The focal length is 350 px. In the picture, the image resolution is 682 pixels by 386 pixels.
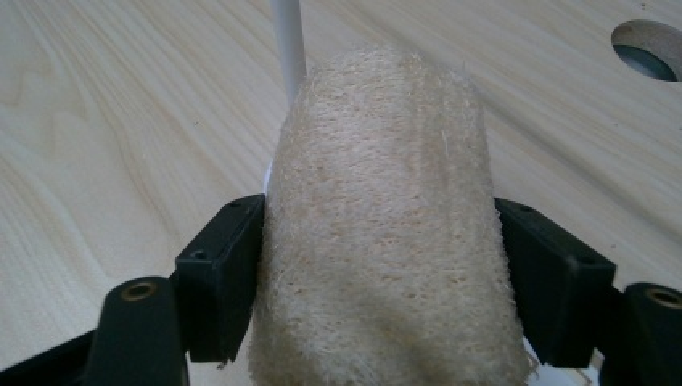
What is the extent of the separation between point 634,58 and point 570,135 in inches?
3.75

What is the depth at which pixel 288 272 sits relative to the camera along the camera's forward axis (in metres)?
0.063

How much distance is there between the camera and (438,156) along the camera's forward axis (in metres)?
0.067

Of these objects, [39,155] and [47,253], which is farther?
[39,155]

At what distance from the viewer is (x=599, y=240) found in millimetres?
147

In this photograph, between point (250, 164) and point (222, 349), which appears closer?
point (222, 349)

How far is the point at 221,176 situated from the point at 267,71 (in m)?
0.066

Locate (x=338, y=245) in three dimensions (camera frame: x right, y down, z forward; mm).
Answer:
(0, 9, 61)

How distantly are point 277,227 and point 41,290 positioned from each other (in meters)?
0.128

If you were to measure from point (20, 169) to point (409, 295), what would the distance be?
19.2 cm

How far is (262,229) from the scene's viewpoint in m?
0.084

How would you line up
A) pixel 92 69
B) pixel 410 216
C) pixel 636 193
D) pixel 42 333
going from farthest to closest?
pixel 92 69, pixel 636 193, pixel 42 333, pixel 410 216

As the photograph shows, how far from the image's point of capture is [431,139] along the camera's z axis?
6.8cm

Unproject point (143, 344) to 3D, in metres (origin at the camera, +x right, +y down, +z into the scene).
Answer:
(-0.029, 0.022, 0.051)

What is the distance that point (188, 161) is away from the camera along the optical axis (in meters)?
0.162

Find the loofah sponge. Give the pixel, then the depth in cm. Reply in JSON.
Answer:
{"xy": [383, 234], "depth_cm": 6.0}

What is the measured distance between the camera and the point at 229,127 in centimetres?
17.1

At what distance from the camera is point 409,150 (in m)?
0.066
